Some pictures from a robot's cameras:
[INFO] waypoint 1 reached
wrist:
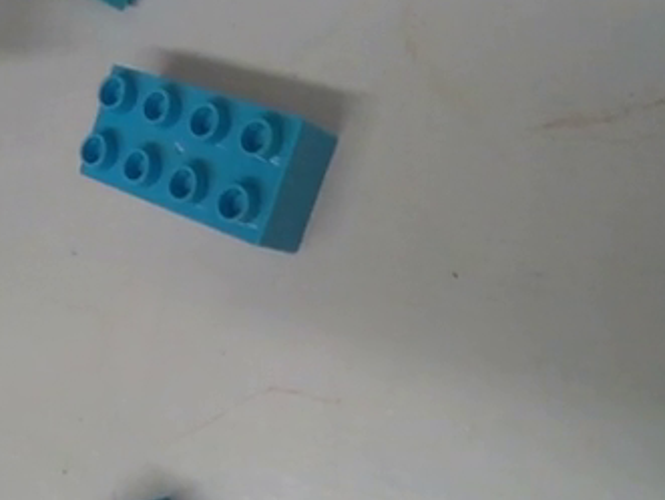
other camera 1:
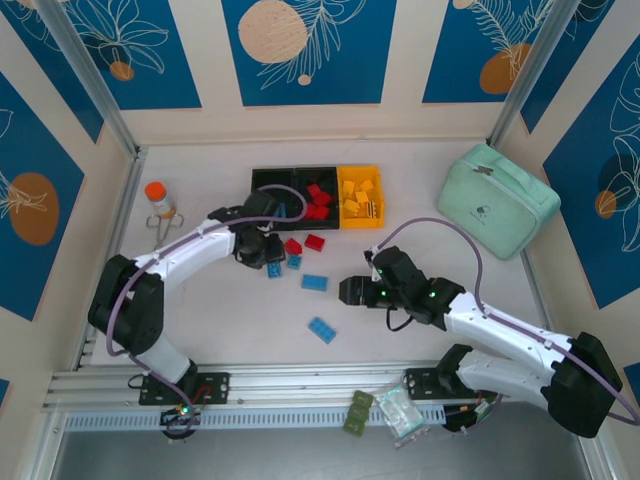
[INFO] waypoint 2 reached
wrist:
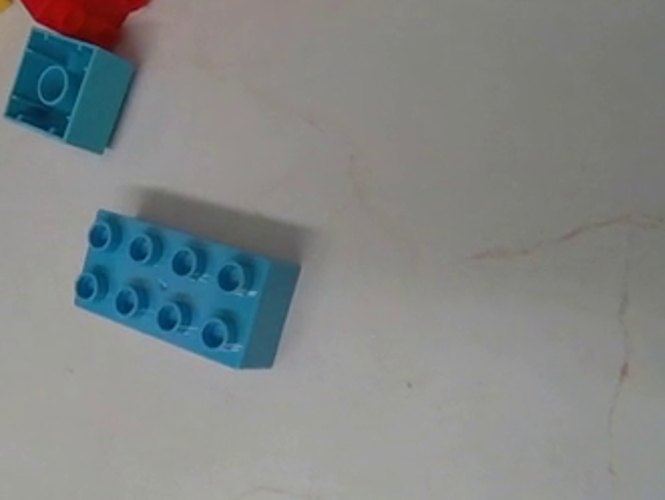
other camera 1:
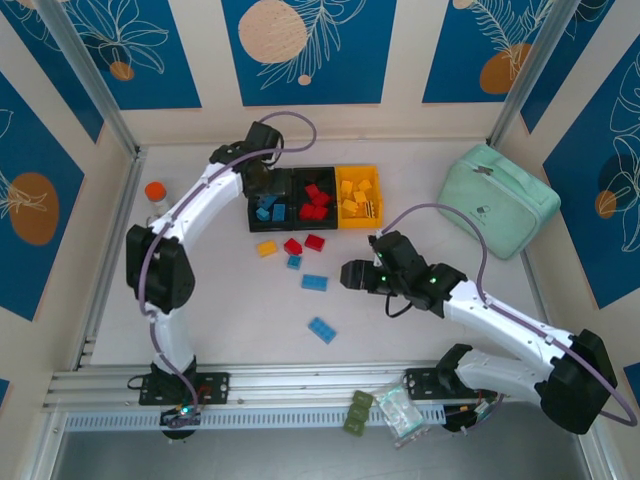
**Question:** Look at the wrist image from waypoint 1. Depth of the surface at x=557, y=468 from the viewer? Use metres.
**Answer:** 0.170m

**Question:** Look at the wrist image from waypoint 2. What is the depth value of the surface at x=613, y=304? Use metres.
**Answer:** 0.195m

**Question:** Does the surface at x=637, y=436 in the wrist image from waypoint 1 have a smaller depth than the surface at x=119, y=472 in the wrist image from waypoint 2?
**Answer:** yes

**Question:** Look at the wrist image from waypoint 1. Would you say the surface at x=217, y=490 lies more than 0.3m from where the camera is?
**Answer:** no

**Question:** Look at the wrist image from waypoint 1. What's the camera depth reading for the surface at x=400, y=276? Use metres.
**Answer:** 0.190m

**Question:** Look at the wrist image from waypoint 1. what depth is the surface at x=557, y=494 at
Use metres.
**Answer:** 0.169m

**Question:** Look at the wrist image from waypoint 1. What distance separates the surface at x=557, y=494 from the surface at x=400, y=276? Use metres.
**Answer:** 0.059m

